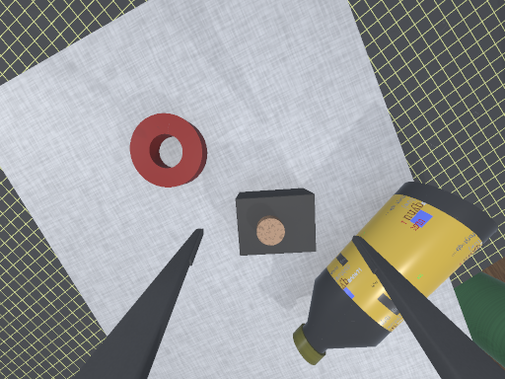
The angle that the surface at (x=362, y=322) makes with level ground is 16°.
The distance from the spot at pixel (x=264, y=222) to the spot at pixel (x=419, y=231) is 4.6in.
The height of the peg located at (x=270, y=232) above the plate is 0.4in.
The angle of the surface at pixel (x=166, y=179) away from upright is 90°.
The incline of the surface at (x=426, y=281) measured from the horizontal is 6°.
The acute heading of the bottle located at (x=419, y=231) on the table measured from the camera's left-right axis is 51°.
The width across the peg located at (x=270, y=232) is 0.9in.
